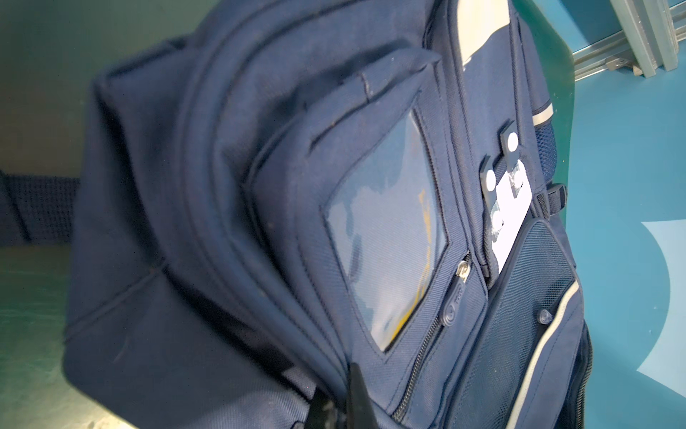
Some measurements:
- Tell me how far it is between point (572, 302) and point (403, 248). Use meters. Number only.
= 0.250
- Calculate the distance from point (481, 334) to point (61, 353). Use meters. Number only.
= 0.228
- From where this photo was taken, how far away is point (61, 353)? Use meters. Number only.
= 0.095
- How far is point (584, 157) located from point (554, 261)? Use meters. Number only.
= 0.310
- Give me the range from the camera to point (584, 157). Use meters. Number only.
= 0.411
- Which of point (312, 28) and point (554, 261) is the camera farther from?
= point (554, 261)
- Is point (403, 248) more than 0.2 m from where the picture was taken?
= No
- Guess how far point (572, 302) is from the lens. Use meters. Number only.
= 0.246
